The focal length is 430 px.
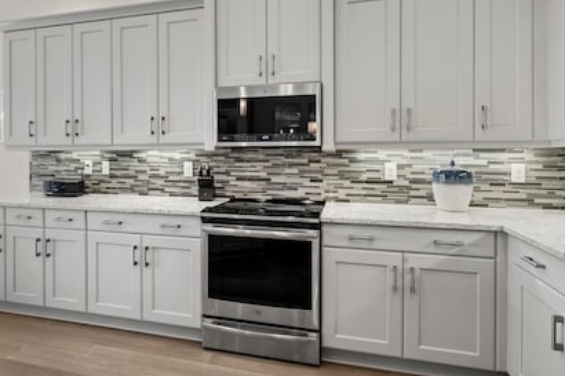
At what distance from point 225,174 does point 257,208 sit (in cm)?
71

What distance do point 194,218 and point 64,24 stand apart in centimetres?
210

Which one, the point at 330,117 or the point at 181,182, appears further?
the point at 181,182

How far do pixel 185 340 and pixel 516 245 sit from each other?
2172mm

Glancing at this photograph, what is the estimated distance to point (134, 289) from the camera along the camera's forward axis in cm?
307

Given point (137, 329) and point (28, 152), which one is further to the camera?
point (28, 152)

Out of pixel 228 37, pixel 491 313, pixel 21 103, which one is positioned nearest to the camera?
pixel 491 313

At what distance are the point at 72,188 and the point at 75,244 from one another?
2.17 feet

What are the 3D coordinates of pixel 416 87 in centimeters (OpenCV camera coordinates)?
(86, -66, 285)

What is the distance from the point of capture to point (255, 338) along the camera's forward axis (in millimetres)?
2830

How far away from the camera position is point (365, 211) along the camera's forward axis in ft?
9.58

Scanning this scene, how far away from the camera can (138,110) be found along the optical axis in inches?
131

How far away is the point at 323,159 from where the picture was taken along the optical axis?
3326 mm

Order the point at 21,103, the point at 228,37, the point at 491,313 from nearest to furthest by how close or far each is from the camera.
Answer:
1. the point at 491,313
2. the point at 228,37
3. the point at 21,103

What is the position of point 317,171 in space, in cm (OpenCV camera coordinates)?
(26, -13, 335)

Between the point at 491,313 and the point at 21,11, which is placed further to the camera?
the point at 21,11

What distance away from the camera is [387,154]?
3223mm

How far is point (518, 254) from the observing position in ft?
7.70

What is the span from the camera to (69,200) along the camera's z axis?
11.2ft

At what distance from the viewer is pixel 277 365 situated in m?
2.76

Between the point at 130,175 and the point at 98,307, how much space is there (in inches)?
46.3

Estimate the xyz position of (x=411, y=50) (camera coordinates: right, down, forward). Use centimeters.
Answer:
(83, -91, 283)

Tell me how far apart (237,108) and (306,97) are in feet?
1.65
